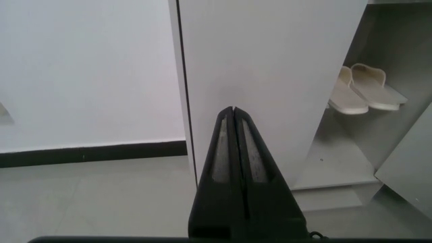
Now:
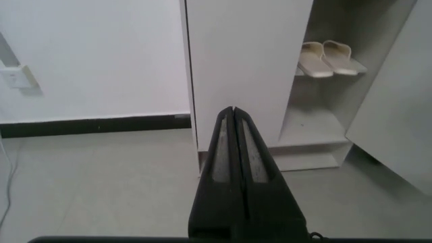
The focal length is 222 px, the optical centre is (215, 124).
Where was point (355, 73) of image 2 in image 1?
[396, 108]
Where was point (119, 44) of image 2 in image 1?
[102, 66]
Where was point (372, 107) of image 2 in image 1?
[415, 149]
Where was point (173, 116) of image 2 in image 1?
[169, 143]
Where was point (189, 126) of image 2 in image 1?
[185, 152]
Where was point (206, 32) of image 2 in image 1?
[208, 67]
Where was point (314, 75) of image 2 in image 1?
[345, 111]
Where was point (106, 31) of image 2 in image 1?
[85, 51]
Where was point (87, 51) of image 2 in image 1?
[64, 74]
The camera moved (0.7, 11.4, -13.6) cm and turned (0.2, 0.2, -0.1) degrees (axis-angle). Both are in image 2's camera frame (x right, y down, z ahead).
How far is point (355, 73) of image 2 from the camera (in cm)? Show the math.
Same point in image 1: (396, 108)
Lens distortion: small
With the camera's turn undone = (396, 108) rotated by (-0.2, -0.2, 0.1) degrees = (395, 109)
Disparity in x = 395 - 355 = 40 px
Pixels from centre = 395 - 215 = 180 px
Depth = (focal length * move right - pixels from centre * move ahead) / disparity = (222 * 0.7 - 180 * (-13.6)) / 40 = (155.4 - (-2448)) / 40 = 2603.4 / 40 = 65.1 cm
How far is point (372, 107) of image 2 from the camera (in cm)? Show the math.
Same point in image 1: (415, 149)
Lens distortion: small
With the camera's turn undone = (415, 149) rotated by (-0.2, -0.2, 0.1) degrees = (414, 150)
Disparity in y = 150 - 107 = 43 px
Pixels from centre = 150 - 124 = 26 px
Depth = (focal length * move down - pixels from centre * move ahead) / disparity = (222 * 11.4 - 26 * (-13.6)) / 43 = (2530.8 - (-353.6)) / 43 = 2884.4 / 43 = 67.1 cm
